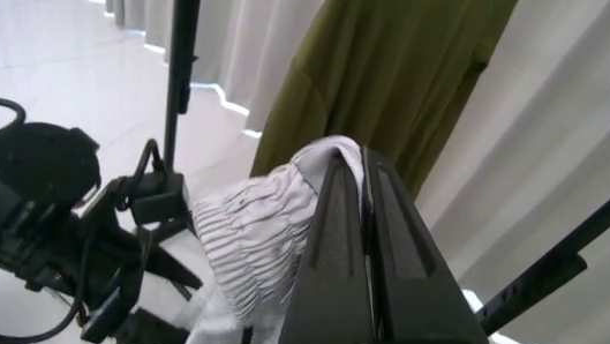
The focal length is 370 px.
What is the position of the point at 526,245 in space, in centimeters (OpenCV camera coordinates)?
(64.8, 21.4, 104.5)

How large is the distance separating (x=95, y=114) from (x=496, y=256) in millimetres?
1461

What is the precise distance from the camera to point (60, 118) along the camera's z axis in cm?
133.4

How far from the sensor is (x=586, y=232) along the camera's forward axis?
0.422 metres

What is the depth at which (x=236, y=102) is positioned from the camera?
164.7 centimetres

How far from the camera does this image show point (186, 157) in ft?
4.491

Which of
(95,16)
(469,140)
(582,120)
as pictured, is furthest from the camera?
(95,16)

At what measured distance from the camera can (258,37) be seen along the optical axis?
4.705 feet

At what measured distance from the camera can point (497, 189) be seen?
1043 mm

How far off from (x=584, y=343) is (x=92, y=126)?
5.677ft

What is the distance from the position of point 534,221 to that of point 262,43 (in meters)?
1.113

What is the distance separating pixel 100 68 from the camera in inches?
62.89

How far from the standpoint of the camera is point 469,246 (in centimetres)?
116.2

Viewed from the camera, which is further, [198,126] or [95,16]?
[95,16]

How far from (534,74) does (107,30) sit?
183.6 centimetres

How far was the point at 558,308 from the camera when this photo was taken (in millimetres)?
1051

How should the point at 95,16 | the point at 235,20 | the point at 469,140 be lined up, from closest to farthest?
the point at 469,140
the point at 235,20
the point at 95,16

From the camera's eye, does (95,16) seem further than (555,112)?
Yes

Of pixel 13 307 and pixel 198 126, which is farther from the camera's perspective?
pixel 198 126

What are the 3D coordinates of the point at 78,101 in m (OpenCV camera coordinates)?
(-0.833, -0.263, 1.419)

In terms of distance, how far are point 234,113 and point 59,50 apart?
2.517ft

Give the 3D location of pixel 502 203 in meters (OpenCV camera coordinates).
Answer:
(0.575, 0.092, 1.047)

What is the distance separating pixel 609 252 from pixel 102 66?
1.903m
